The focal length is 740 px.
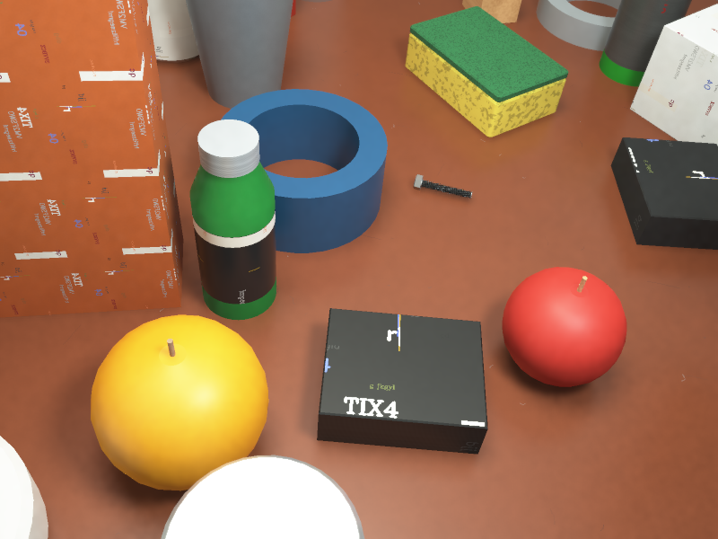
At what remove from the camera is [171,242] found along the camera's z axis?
0.41 m

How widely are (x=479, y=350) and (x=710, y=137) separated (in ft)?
0.98

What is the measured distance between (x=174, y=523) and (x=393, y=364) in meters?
0.17

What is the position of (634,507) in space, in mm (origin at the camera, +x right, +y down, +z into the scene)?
(141, 121, 375)

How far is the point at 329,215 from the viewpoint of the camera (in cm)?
45.7

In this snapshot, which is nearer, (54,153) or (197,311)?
(54,153)

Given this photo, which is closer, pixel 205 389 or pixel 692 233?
pixel 205 389

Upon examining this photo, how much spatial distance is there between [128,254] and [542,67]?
35.1cm

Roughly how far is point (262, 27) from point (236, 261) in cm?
20.4

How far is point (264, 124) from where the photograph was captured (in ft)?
1.65

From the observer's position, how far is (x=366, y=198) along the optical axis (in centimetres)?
47.0

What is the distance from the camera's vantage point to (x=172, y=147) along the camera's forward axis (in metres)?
0.54

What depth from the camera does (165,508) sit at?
0.36 metres

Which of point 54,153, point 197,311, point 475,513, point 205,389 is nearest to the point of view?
point 205,389

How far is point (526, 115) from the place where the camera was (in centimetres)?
57.8

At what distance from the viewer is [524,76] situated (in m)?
0.56

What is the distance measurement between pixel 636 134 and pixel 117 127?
420mm

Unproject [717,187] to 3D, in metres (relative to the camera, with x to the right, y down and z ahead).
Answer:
(0.247, -0.057, 0.507)

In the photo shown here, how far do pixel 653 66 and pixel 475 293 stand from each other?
0.855 ft

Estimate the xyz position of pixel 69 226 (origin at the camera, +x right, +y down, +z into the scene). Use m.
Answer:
(-0.149, -0.022, 0.380)

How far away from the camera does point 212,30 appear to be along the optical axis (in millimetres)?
518

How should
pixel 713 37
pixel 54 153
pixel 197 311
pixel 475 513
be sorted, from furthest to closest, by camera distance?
pixel 713 37, pixel 197 311, pixel 475 513, pixel 54 153
